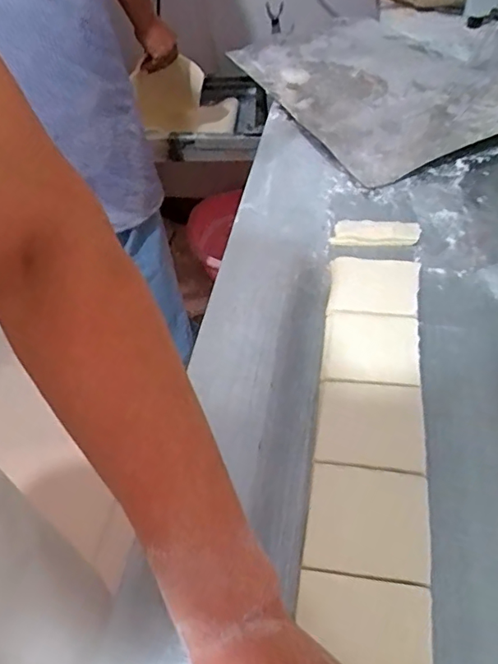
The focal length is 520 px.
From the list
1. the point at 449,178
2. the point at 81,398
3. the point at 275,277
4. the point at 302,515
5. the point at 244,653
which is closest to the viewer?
the point at 244,653

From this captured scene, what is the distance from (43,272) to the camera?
0.929 ft

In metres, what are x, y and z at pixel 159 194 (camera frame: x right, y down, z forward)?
(-0.191, -0.295, 1.122)

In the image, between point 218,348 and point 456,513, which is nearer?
point 456,513

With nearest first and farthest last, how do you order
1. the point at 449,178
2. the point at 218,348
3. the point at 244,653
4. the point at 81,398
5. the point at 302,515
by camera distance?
1. the point at 244,653
2. the point at 81,398
3. the point at 302,515
4. the point at 218,348
5. the point at 449,178

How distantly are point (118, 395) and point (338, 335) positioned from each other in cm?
25.1

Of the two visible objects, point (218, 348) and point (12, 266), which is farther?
point (218, 348)

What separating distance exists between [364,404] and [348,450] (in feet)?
0.151

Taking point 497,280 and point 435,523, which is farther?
point 497,280

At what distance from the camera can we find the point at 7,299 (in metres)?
0.292

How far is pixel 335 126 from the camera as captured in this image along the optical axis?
76.1 cm

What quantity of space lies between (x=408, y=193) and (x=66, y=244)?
474 mm

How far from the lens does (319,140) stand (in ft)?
2.398

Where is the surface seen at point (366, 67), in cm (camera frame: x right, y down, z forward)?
(19.5, -43.7, 86.7)

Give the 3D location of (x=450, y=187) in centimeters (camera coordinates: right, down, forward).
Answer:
(24.4, -17.4, 63.3)

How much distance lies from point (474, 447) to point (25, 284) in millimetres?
351

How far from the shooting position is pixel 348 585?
33.9 cm

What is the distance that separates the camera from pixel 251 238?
0.606m

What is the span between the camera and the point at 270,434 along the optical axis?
1.408ft

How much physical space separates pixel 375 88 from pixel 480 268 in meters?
0.388

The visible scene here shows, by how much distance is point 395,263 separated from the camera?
53.9 cm

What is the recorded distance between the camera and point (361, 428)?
0.411 meters

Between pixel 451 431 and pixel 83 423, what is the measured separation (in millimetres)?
292
